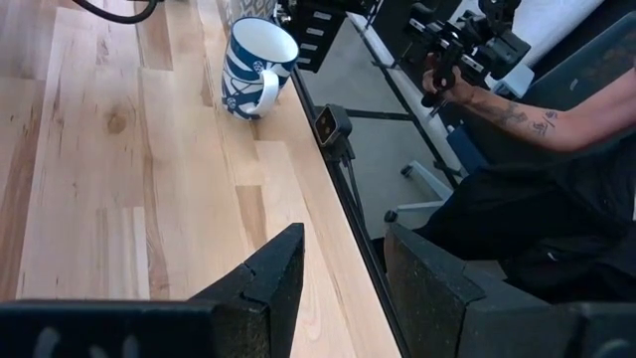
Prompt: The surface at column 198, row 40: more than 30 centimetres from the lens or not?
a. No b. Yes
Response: b

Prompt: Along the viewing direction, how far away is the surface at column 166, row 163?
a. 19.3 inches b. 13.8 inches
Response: b

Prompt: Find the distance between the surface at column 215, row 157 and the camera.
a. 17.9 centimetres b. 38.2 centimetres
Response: b

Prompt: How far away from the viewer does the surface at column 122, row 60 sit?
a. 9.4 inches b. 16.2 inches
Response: b

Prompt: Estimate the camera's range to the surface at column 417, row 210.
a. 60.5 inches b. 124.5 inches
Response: a

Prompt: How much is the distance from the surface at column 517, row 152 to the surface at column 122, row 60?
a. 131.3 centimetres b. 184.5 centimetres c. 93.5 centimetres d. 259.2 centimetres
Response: a

